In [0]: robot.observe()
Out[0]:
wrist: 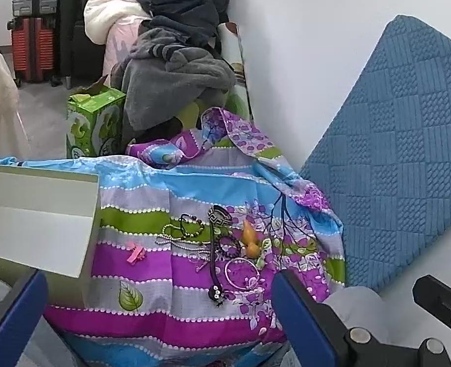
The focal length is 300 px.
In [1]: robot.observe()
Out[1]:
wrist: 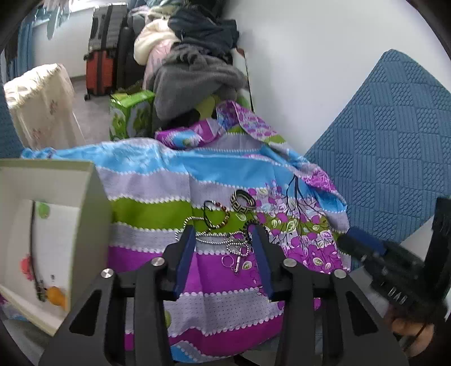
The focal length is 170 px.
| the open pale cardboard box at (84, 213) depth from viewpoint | 0.117 m. |
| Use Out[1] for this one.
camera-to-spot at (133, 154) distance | 0.301 m. |
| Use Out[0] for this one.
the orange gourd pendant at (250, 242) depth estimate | 0.556 m. |
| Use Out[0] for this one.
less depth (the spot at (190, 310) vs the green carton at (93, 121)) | The spot at (190, 310). |
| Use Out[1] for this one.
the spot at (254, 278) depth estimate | 0.237 m. |
